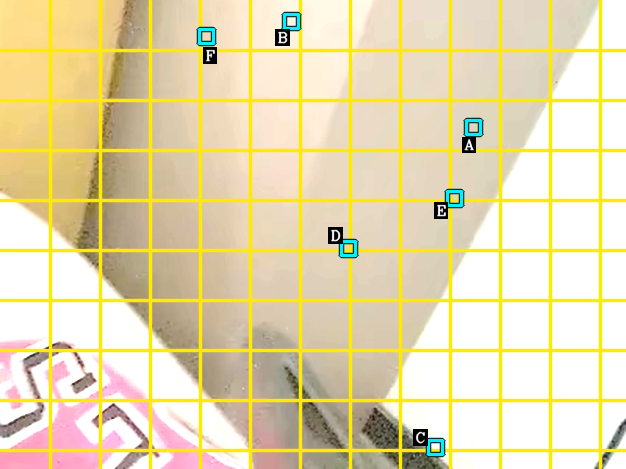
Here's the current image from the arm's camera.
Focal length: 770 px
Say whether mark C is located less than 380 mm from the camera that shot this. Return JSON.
{"estimate": false}
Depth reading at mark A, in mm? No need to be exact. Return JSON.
{"estimate_mm": 721}
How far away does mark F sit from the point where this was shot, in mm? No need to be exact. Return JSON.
{"estimate_mm": 576}
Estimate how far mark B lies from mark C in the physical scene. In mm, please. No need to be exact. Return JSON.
{"estimate_mm": 562}
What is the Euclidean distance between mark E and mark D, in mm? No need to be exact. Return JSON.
{"estimate_mm": 148}
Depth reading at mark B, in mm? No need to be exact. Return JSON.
{"estimate_mm": 533}
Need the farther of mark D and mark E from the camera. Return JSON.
{"estimate": "mark E"}
